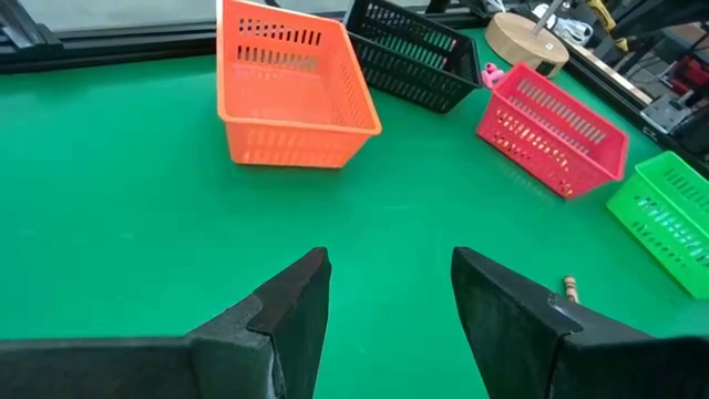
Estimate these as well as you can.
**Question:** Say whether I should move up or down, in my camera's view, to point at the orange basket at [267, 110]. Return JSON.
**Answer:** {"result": "up"}

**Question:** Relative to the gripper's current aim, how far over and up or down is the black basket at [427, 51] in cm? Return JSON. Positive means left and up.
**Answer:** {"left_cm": -8, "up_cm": 8}

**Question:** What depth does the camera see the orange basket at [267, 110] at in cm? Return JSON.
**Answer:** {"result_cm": 32}

